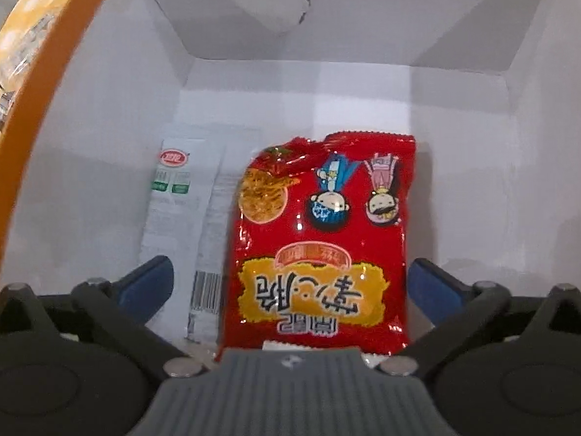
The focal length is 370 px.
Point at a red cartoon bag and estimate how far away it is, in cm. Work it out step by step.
Pixel: (322, 231)
Endpoints: (229, 240), (406, 247)
Size in pixels = √((406 − 229)² + (247 − 240)²) = 177 px
Physical size ≈ 7.7 cm
Distance from the camera = focal length × physical size ÷ size in pixels = 370 × 7.7 ÷ 177 = 16.1 cm
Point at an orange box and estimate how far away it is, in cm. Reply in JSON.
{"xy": [53, 40], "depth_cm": 11.5}
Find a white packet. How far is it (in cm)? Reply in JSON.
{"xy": [190, 207], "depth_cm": 19.5}
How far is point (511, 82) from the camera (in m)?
0.18
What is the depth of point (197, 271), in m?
0.18
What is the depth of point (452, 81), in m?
0.19
